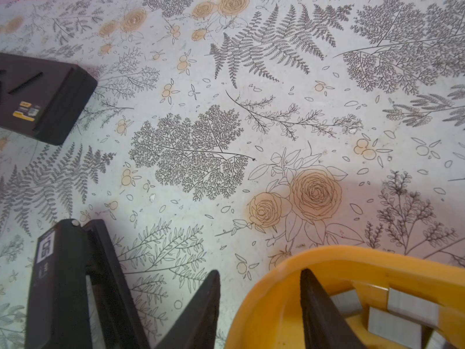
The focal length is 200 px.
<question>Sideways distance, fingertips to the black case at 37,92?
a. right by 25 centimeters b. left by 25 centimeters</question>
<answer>b.</answer>
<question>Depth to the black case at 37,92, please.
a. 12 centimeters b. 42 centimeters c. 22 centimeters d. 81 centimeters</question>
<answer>c.</answer>
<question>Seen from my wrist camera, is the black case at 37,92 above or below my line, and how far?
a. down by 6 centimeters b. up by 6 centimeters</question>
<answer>b.</answer>
